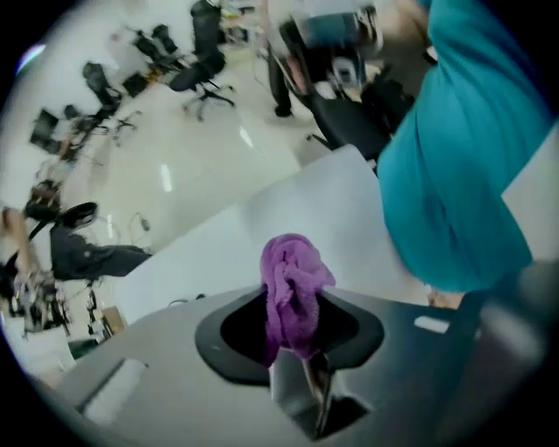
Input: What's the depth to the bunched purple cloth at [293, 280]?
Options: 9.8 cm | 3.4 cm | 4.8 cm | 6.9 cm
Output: 9.8 cm
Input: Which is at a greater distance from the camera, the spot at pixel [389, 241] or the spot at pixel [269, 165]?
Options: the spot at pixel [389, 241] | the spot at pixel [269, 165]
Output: the spot at pixel [269, 165]
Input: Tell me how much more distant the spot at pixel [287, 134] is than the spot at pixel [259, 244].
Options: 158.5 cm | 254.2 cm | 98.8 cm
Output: 98.8 cm
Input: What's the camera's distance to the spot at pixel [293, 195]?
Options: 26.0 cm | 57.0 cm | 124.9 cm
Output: 26.0 cm
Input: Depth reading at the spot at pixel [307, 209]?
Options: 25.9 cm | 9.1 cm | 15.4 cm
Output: 25.9 cm
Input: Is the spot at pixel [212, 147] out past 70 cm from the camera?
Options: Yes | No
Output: Yes
